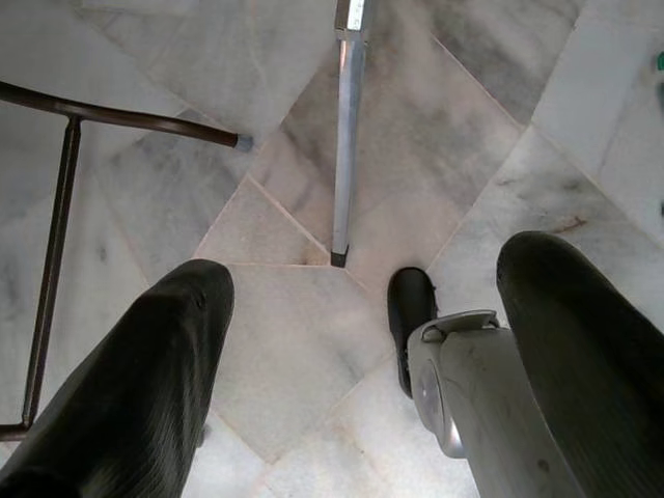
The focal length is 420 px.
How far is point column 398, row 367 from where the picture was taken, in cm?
62.6

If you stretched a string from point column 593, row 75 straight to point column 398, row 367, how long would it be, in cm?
52.2

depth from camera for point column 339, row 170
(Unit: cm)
44.2

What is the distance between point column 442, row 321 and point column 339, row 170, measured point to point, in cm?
20.2

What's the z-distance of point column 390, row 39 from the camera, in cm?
63.8

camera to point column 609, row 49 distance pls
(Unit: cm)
61.4

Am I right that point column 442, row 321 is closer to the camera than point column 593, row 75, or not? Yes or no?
Yes.

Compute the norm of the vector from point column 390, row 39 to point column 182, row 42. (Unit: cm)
33.1

